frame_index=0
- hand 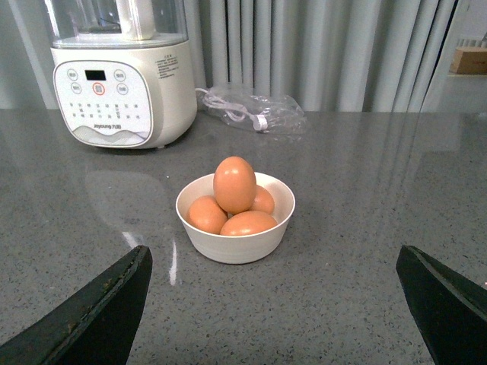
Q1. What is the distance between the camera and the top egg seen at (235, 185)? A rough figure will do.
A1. 28 centimetres

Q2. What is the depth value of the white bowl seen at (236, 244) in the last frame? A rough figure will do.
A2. 26 centimetres

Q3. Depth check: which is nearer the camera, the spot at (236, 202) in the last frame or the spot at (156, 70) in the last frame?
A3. the spot at (236, 202) in the last frame

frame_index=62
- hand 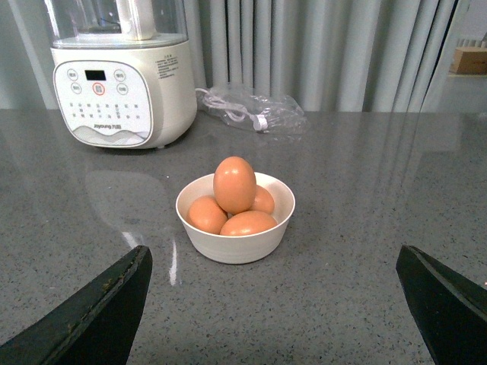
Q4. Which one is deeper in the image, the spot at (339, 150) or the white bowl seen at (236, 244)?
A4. the spot at (339, 150)

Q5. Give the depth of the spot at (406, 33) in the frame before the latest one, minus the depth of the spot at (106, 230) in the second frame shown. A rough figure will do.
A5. 28 centimetres

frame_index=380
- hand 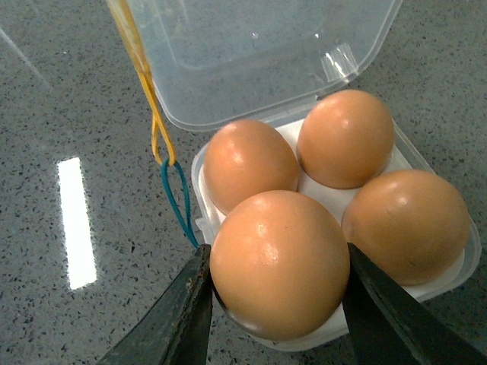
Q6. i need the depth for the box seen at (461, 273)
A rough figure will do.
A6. 11 centimetres

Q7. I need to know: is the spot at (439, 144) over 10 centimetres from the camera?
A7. yes

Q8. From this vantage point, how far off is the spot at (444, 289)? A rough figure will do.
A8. 11 centimetres

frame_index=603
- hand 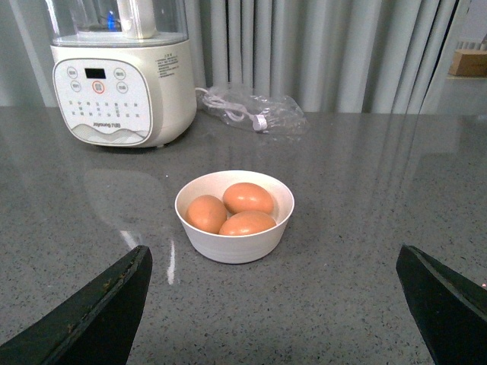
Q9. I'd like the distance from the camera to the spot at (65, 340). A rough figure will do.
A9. 6 centimetres

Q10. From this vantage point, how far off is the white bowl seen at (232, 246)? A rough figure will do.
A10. 26 centimetres

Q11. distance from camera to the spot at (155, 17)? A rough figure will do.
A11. 44 centimetres

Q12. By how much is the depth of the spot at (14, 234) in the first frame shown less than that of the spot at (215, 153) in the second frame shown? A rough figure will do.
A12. 18 centimetres

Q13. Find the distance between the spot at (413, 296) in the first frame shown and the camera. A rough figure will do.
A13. 9 centimetres

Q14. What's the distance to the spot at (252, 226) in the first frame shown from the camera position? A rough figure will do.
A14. 27 centimetres

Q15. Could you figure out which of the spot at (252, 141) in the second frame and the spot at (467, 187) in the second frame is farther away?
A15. the spot at (252, 141) in the second frame

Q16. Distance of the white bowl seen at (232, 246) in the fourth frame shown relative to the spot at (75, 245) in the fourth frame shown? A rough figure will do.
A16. 17 centimetres

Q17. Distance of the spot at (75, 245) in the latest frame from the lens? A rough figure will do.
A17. 31 centimetres

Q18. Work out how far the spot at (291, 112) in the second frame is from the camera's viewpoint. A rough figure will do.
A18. 60 centimetres

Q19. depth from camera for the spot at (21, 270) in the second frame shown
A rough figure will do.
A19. 29 centimetres

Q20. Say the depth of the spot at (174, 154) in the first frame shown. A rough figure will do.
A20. 51 centimetres

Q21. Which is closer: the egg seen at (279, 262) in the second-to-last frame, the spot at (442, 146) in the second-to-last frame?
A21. the egg seen at (279, 262) in the second-to-last frame

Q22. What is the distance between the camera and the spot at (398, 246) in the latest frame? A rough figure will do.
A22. 31 centimetres

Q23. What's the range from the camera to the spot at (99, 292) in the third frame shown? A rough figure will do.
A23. 15 centimetres

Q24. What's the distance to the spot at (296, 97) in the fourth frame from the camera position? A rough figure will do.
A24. 73 centimetres

